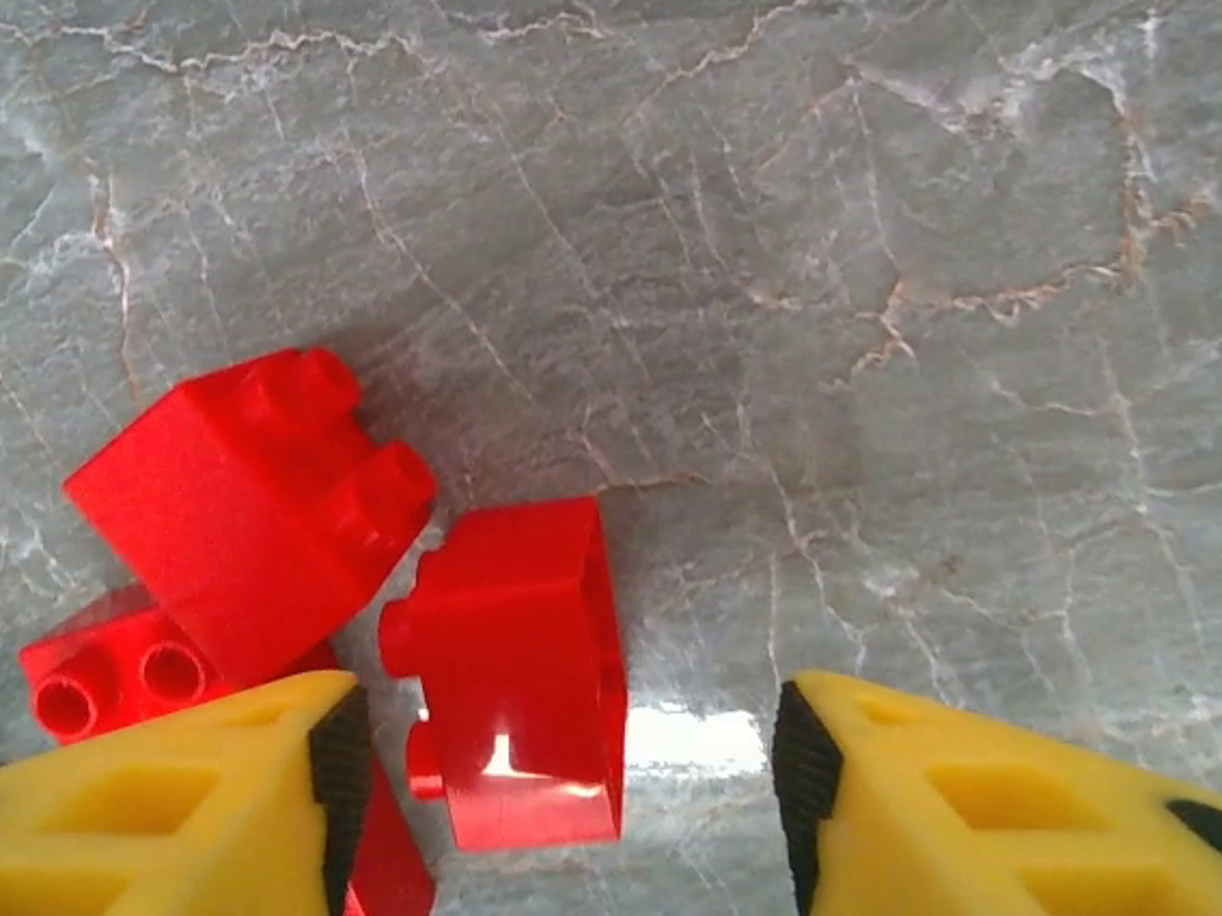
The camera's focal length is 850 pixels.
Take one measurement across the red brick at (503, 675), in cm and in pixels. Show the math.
Physical size ≈ 4.2 cm
Endpoints: (482, 509), (526, 846)
Size in the image = sqrt((526 - 482)^2 + (846 - 509)^2) = 340 px
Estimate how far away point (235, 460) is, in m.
0.090
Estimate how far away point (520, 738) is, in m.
0.092
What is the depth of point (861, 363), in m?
0.113
